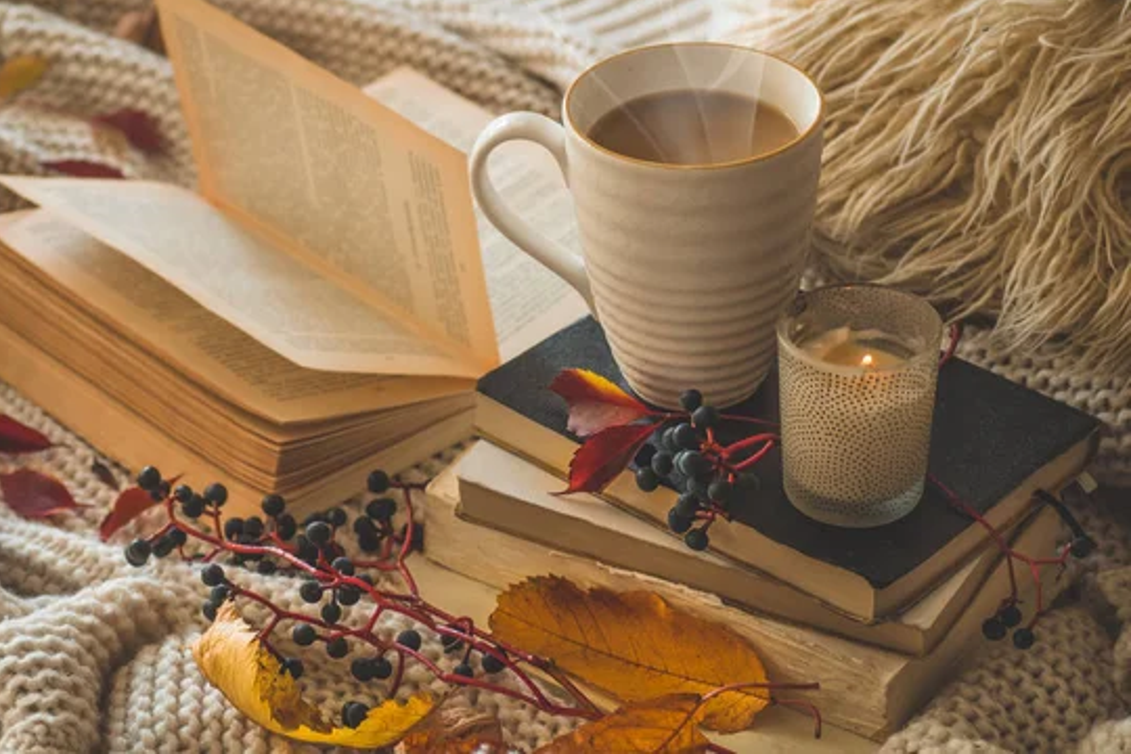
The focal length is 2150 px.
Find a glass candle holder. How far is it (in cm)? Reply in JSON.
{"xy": [857, 403], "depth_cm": 60.4}
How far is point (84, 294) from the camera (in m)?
0.781
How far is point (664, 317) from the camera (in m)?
0.643
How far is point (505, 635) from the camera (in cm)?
65.6
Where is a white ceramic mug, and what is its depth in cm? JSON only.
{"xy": [675, 223], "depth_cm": 62.0}
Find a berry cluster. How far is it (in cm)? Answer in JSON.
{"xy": [340, 593], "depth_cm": 66.3}
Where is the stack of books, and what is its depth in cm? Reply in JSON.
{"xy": [771, 547], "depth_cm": 62.3}
